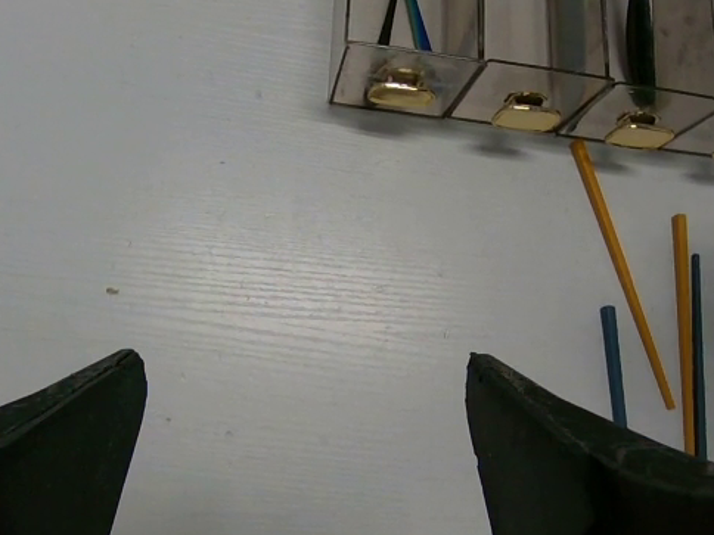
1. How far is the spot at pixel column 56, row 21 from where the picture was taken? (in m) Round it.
Estimated at 0.35 metres.
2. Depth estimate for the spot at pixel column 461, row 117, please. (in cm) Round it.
Approximately 39 centimetres.
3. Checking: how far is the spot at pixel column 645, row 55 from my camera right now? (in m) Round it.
Roughly 0.42 metres from the viewpoint.
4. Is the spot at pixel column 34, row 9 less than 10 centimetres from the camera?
No.
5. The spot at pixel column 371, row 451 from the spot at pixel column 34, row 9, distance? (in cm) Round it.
34 centimetres or so.
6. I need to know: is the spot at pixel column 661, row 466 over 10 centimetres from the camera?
No.
